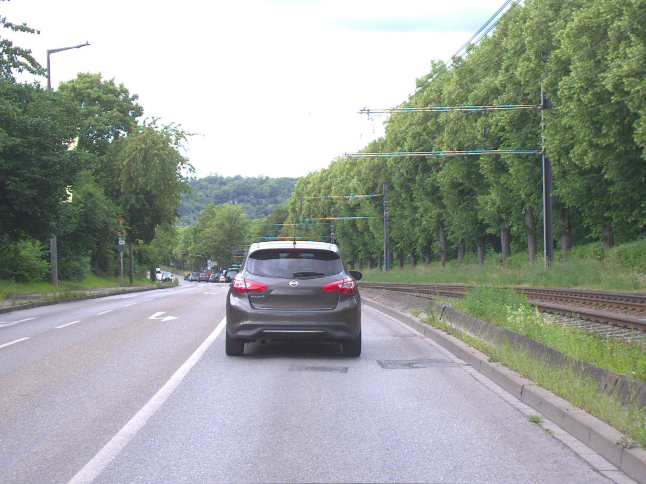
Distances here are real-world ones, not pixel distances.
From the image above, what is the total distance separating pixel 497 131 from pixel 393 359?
53748mm

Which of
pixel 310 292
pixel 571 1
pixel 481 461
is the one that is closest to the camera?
pixel 481 461

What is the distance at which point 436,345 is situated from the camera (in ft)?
67.8

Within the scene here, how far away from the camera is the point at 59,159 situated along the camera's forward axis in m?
46.2

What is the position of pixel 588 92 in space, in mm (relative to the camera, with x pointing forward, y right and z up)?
(50158, 9648, 5405)

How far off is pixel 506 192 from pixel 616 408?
2536 inches

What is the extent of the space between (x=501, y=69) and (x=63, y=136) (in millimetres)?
32868

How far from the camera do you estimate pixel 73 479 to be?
849 cm

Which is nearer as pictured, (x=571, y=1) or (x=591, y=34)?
(x=591, y=34)

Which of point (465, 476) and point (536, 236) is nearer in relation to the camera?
point (465, 476)

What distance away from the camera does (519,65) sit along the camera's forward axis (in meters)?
66.1

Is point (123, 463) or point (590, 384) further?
point (590, 384)

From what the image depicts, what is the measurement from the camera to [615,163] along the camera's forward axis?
51.4 metres

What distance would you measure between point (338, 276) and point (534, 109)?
49.2m

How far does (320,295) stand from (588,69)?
35.2m

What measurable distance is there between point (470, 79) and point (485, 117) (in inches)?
93.6

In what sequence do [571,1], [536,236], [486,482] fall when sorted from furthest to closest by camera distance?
[536,236], [571,1], [486,482]

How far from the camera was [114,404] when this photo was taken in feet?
40.7

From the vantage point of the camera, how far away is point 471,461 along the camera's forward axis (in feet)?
31.1

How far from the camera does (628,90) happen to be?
43685 millimetres

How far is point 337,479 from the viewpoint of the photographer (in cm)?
865

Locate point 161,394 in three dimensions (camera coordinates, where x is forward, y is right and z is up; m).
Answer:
(13.35, -1.55, -1.46)

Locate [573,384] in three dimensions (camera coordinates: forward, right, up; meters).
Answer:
(12.18, 2.21, -1.25)
